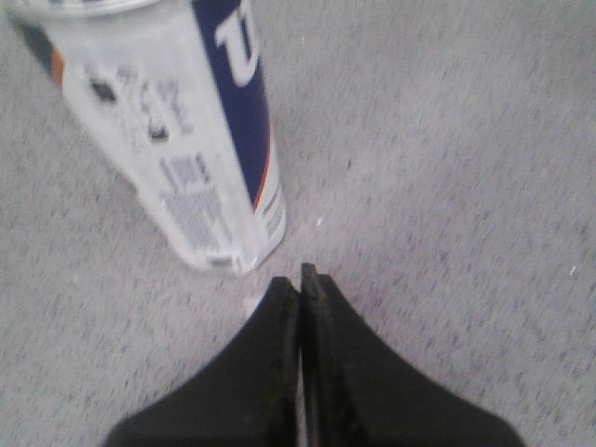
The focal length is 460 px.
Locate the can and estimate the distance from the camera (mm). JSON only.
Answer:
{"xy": [182, 140], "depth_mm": 169}

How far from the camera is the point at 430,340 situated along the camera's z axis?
0.264 metres

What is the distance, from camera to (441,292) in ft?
0.913

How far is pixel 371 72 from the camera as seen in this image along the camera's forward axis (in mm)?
381

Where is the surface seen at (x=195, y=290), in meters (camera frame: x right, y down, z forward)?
(-0.066, 0.055, 0.290)

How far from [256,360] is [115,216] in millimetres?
275

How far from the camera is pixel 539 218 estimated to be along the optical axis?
0.300 meters

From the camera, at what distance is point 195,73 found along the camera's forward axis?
0.147m

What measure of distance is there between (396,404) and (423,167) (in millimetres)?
280

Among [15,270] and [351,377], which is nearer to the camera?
[351,377]

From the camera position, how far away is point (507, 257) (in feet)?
0.943

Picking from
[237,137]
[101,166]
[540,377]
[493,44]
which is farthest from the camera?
[493,44]

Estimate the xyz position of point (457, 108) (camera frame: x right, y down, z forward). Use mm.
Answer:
(122, -73, 354)

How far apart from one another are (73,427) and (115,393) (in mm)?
27

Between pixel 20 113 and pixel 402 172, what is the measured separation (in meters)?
0.316

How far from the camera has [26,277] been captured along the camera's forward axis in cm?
30.3

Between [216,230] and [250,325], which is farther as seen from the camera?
[216,230]

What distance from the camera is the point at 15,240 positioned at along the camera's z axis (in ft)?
1.043
